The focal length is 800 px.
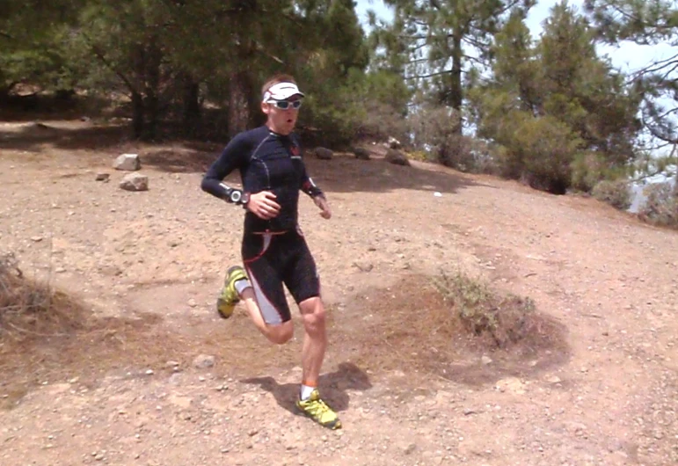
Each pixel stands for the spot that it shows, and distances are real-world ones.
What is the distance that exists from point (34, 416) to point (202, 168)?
732 cm

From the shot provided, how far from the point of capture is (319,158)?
13203mm

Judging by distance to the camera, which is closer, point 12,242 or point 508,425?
point 508,425

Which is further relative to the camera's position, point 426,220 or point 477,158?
point 477,158

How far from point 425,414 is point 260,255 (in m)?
1.17

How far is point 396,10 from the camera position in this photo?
18.1 m

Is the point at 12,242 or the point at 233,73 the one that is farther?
the point at 233,73

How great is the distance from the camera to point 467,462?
3.70m

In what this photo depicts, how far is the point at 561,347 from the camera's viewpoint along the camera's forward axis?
5.07 metres

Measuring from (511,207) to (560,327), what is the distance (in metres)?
4.24

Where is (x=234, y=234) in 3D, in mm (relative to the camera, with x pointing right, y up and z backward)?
(-882, -11, -6766)

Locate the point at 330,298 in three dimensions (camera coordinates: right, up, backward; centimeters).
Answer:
(-6, -46, -564)

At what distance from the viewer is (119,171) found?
10.1m

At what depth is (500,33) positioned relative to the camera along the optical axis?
17203mm

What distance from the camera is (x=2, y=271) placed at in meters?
4.75

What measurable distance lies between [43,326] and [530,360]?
2.90 meters

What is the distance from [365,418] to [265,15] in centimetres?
793

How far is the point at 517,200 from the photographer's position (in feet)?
34.0

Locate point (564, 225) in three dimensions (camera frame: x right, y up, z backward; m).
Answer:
(2.42, 0.08, -8.62)

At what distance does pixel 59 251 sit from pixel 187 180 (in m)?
3.44

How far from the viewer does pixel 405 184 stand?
1111cm

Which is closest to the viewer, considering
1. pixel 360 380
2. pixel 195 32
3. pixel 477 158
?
pixel 360 380

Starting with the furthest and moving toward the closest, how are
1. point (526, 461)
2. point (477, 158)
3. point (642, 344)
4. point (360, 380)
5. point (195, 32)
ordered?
point (477, 158), point (195, 32), point (642, 344), point (360, 380), point (526, 461)
